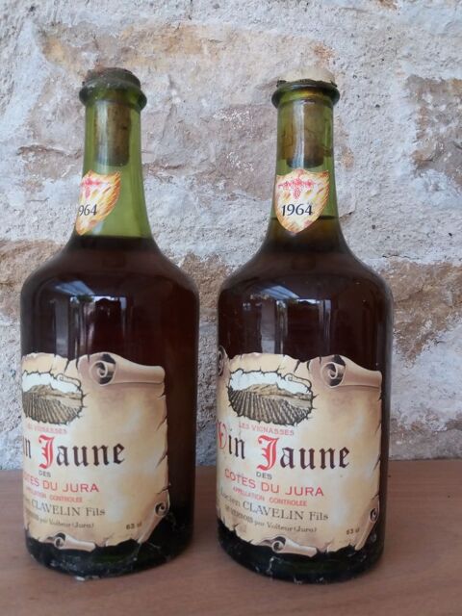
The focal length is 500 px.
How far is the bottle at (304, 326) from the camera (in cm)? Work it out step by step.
Edges: (304, 77), (304, 582)
Actual size ~ 26.7 cm
Size in the image = 582 - 77 = 505 px
Distance from the camera = focal length * actual size / size in the image = 500 * 26.7 / 505 = 26.4 cm
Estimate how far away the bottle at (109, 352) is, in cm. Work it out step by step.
Edges: (112, 66), (112, 576)
Actual size ~ 27.1 cm
Size in the image = 576 - 66 = 510 px
Distance from the camera = focal length * actual size / size in the image = 500 * 27.1 / 510 = 26.6 cm
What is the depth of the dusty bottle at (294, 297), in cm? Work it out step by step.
Edges: (304, 77), (304, 581)
Actual size ~ 26.6 cm
Size in the image = 581 - 77 = 504 px
Distance from the camera = focal length * actual size / size in the image = 500 * 26.6 / 504 = 26.4 cm
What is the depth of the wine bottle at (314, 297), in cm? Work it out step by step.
Edges: (304, 77), (304, 582)
Actual size ~ 26.7 cm
Size in the image = 582 - 77 = 505 px
Distance from the camera = focal length * actual size / size in the image = 500 * 26.7 / 505 = 26.4 cm
